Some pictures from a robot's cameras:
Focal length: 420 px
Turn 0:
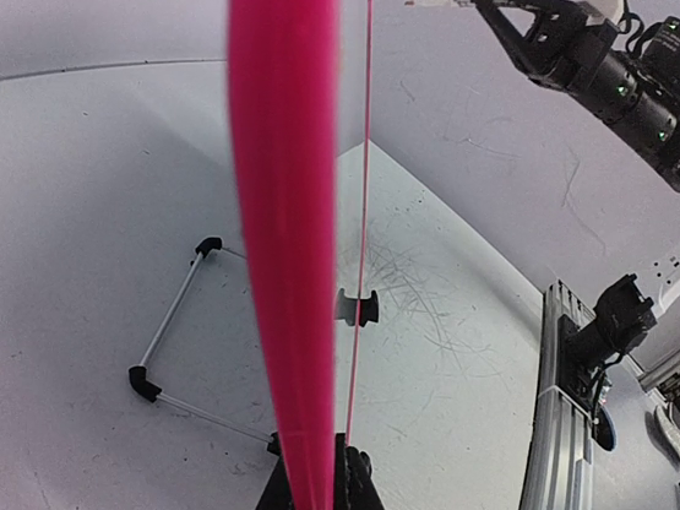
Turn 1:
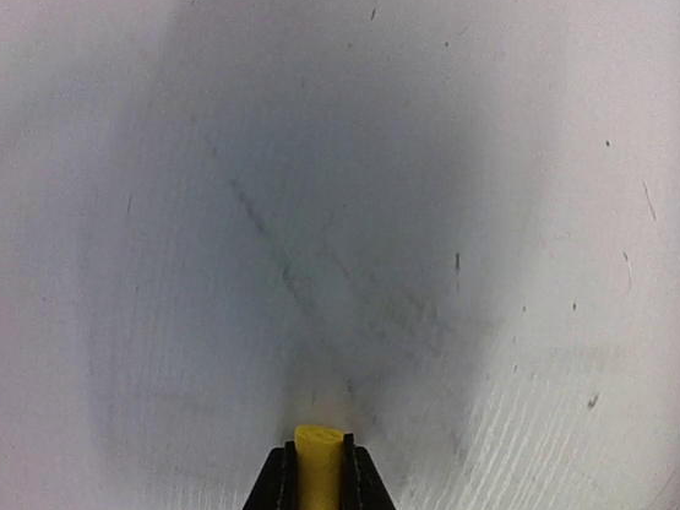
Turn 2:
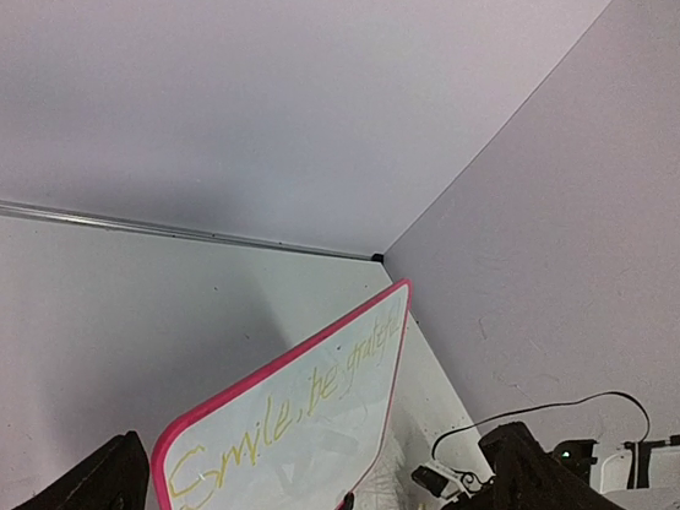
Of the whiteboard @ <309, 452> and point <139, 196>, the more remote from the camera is point <139, 196>.
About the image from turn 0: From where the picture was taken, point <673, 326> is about 663 mm away.
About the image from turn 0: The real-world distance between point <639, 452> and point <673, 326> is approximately 301 mm.
